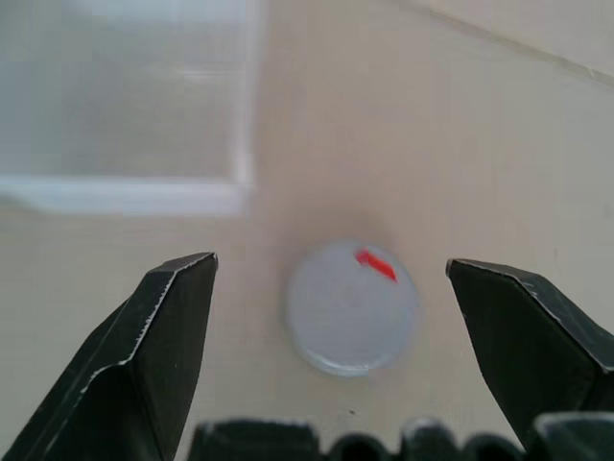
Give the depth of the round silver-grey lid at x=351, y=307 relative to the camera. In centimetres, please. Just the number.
14.6
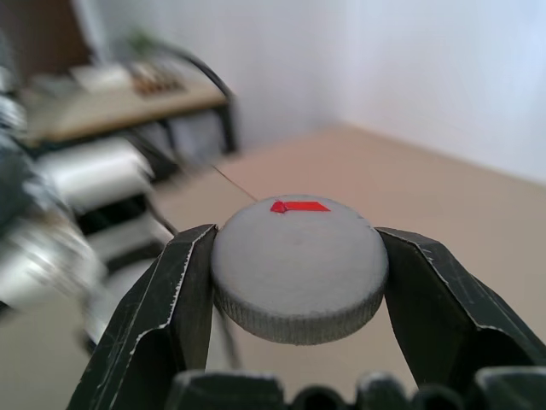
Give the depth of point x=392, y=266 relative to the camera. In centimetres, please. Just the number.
8.7
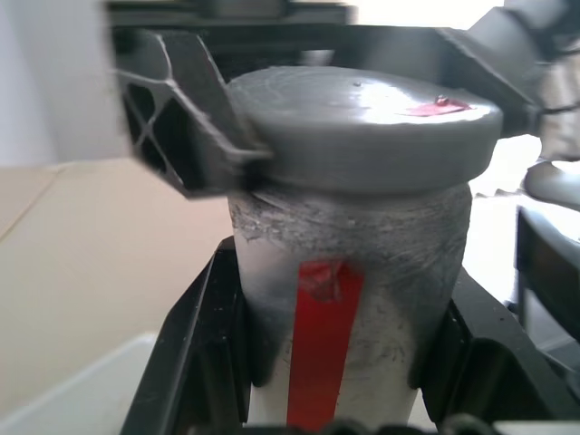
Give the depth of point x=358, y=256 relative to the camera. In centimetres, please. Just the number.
5.4
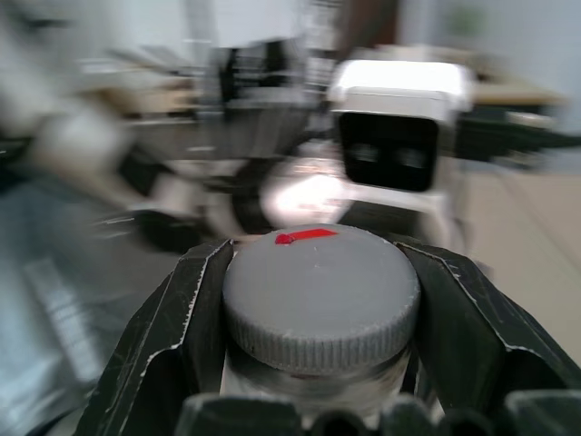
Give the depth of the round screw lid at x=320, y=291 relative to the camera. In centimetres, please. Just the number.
8.0
